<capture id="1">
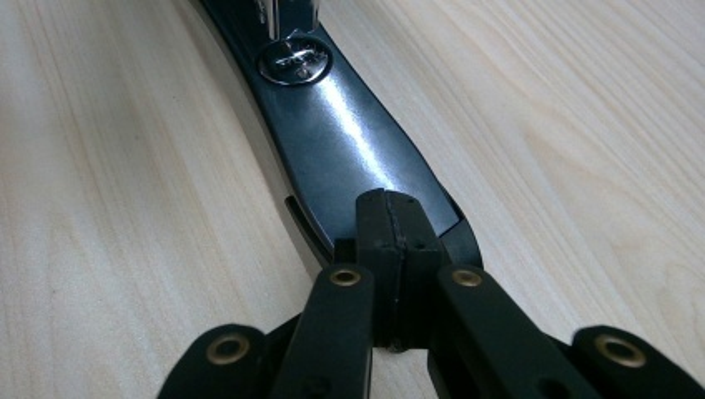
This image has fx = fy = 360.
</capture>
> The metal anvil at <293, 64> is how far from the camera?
I'd estimate 5.5 inches.
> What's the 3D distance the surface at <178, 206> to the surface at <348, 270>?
~3.1 inches
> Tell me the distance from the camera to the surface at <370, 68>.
About 6.3 inches.
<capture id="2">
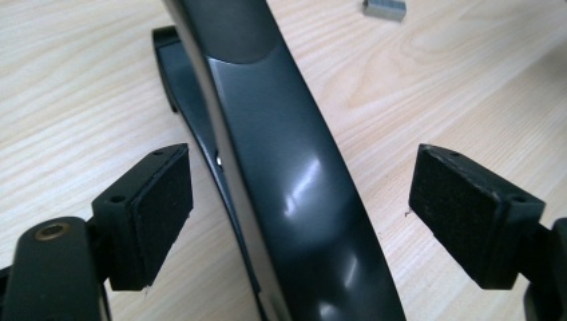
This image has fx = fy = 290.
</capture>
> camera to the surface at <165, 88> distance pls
Looks like 7.0 inches.
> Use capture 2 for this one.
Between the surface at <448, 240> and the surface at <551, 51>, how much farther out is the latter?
About 7.2 inches.
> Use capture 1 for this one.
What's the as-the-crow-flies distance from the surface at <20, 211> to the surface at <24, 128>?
I get 1.3 inches.
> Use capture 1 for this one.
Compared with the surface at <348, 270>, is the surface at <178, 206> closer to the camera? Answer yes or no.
No
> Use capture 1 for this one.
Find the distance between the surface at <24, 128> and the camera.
5.1 inches from the camera.
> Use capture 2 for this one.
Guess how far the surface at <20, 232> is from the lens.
5.6 inches or so.
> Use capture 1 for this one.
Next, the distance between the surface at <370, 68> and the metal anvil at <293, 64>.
Somewhere around 1.5 inches.
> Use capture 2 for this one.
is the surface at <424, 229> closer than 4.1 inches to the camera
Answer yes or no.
No
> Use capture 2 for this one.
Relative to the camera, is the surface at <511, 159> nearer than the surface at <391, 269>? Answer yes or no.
No
